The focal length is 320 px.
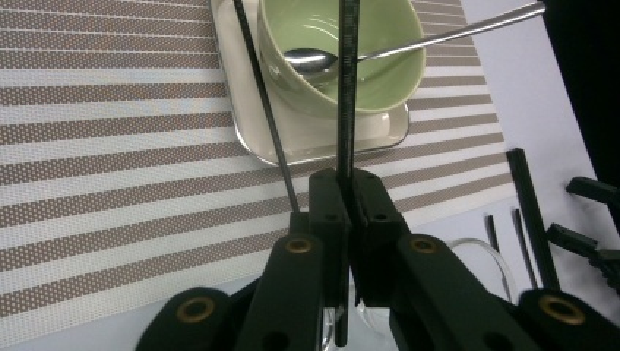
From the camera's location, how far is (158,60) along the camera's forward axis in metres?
0.218

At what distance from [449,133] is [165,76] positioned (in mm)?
261

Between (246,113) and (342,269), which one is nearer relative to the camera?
(342,269)

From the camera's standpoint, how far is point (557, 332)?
0.169 ft

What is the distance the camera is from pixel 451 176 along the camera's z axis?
1.009 ft

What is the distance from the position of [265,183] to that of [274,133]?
3.8cm

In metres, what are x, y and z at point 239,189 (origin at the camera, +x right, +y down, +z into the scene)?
(-0.050, 0.010, 0.222)

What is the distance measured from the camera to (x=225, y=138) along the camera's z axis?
22.6 centimetres

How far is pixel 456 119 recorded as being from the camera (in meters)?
0.328

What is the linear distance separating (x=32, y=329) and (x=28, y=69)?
0.481ft

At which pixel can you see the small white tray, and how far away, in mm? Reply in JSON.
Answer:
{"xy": [307, 138], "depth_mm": 249}

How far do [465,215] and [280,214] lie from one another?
188 millimetres

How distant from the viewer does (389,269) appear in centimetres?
8.0

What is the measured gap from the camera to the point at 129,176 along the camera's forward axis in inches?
7.74

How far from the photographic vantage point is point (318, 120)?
0.255 m

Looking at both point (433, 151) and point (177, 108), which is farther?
point (433, 151)

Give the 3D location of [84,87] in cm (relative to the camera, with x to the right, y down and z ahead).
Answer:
(-14.1, -5.5, 19.6)

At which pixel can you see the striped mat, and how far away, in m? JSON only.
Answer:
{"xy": [110, 160], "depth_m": 0.194}

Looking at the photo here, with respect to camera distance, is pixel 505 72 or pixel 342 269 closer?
pixel 342 269
